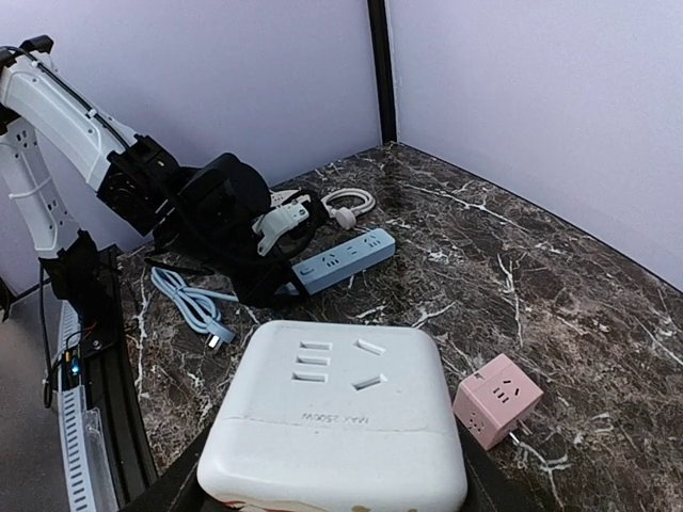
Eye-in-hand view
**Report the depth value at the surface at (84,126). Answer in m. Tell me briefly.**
Measured from the camera, the surface at (84,126) is 0.296 m away.

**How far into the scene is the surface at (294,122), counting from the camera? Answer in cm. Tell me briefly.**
The surface at (294,122) is at a depth of 78.7 cm.

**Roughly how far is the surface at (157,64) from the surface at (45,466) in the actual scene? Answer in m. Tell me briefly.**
As the crow flies, the surface at (157,64) to the surface at (45,466) is 0.676 m.

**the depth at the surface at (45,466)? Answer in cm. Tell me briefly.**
The z-distance from the camera to the surface at (45,466) is 30.9 cm.

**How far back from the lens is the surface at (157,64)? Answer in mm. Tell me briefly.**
Along the camera's viewing axis, the surface at (157,64) is 567 mm out.

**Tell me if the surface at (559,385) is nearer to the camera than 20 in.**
Yep

